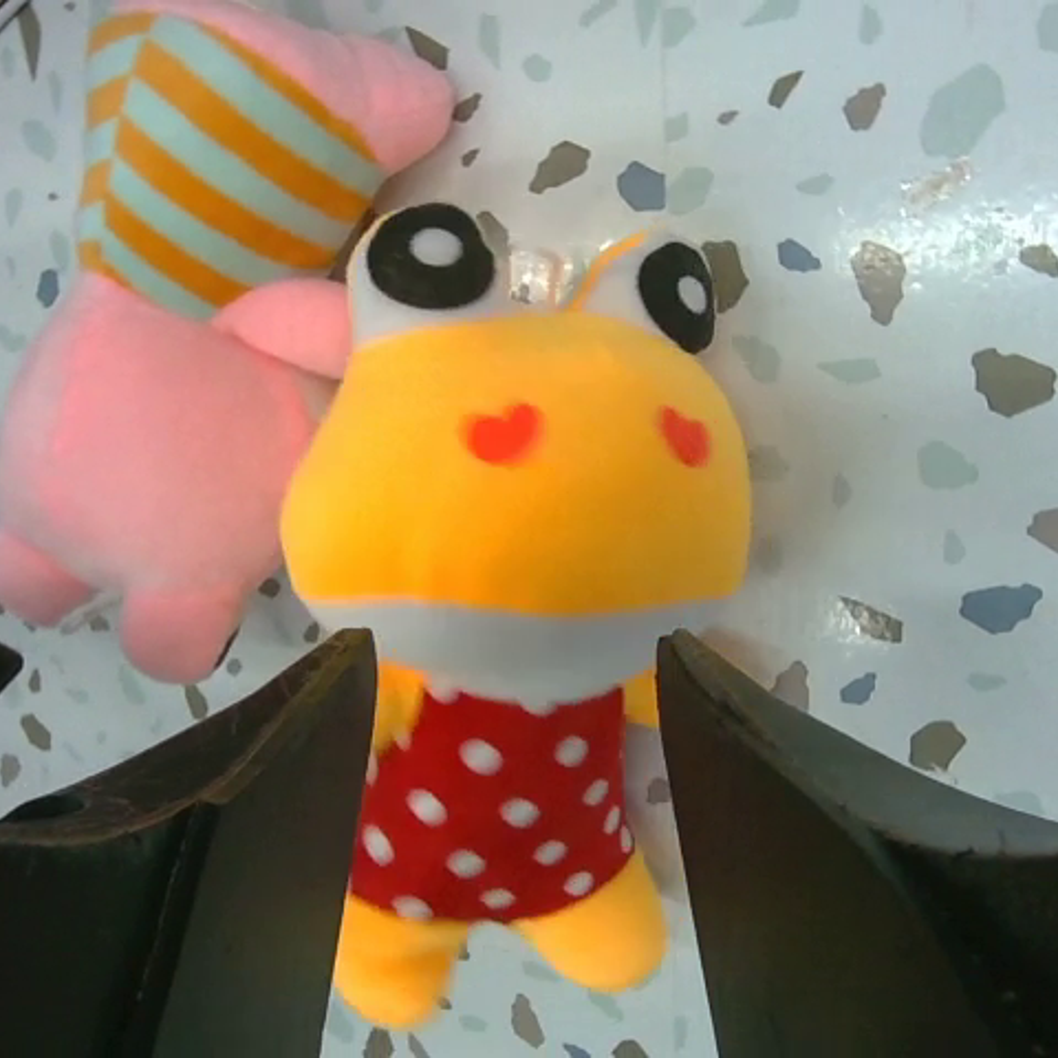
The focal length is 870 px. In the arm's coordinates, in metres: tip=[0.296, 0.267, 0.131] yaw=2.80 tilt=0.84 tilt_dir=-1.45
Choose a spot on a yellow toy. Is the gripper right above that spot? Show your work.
Yellow toy: at (519, 497)
Going straight down, the gripper lands at: (585, 609)
Error right in the image ≈ -0.011 m
Error up in the image ≈ 0.024 m
Image right, in the arm's axes = (cos(yaw), sin(yaw)) = (cos(2.80), sin(2.80)) = (-0.942, 0.335)
Image up, in the arm's axes = (-sin(yaw), cos(yaw)) = (-0.335, -0.942)
Move = error right · image right + error up · image up = -0.011 · (-0.942, 0.335) + 0.024 · (-0.335, -0.942) = (0.002, -0.026) m
New position = tip + move = (0.296, 0.267) + (0.002, -0.026) = (0.298, 0.241) m
Length of the move = √(0.002² + (-0.026)²) = 0.026 m
Lined up (within 0.02 m)? 0.026 ≥ 0.02, so no
